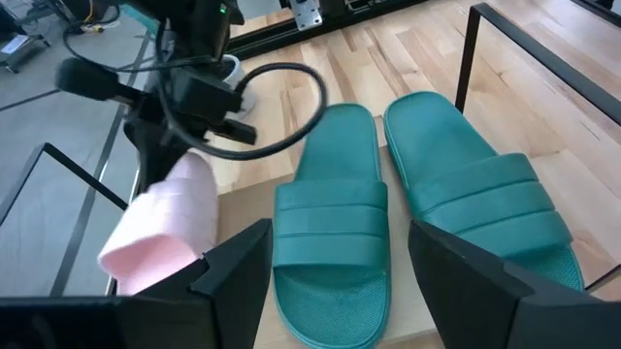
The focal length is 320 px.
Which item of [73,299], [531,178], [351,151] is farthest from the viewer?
[351,151]

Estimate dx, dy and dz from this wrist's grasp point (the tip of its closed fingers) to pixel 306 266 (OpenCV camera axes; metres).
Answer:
(-0.016, 0.058, 0.165)

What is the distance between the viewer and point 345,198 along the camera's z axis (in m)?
0.288

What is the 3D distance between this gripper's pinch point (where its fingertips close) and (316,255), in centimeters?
16.7

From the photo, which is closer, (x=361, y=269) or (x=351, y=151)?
(x=361, y=269)

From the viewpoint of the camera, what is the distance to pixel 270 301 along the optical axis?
12.44 inches

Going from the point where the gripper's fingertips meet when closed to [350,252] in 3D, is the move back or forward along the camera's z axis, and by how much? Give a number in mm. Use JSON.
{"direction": "forward", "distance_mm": 152}

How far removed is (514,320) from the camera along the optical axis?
0.192 feet

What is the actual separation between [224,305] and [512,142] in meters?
0.445

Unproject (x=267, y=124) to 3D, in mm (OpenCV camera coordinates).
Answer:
(-84, -97, 574)

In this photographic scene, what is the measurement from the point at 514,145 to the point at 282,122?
14.14 inches

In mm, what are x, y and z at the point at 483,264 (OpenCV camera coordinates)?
(39, 20, 72)

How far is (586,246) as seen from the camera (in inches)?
12.27

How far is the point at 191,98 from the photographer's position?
0.875 ft

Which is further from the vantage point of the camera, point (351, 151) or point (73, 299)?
point (351, 151)

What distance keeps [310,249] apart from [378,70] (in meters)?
0.423

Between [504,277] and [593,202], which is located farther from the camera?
[593,202]

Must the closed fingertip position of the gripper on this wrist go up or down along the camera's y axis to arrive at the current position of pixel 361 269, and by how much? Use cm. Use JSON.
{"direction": "down", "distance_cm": 5.9}

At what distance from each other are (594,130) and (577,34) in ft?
0.748

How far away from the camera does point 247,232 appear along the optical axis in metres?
0.093

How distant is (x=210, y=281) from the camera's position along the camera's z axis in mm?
63

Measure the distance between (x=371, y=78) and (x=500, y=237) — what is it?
0.407m

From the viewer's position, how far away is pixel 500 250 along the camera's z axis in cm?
23.6

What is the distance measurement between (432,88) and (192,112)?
1.302ft

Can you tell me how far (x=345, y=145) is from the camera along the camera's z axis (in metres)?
0.375

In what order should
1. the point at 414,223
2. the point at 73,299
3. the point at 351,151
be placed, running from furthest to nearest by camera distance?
1. the point at 351,151
2. the point at 414,223
3. the point at 73,299

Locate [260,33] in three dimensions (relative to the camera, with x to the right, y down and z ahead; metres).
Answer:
(-0.122, -0.334, 0.723)
